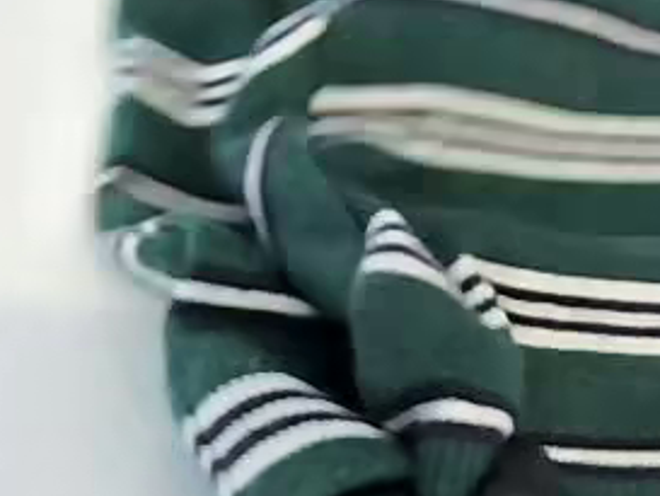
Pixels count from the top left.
1. Estimate the camera's range to the spot at pixel (x=520, y=168). Reply in plain English.
Estimated at 135 millimeters.
2. Looking at this photo, what's the depth of the spot at pixel (x=586, y=431)? Reply in plain English.
Looks like 115 millimeters.
3. Next, the distance between the spot at pixel (x=583, y=323) and the spot at pixel (x=520, y=168). Reply in plain English.
approx 31 millimeters
4. Compute the norm of the vector from the spot at pixel (x=424, y=301) to the spot at pixel (x=197, y=122). Reply in plain English.
Somewhere around 59 millimeters.
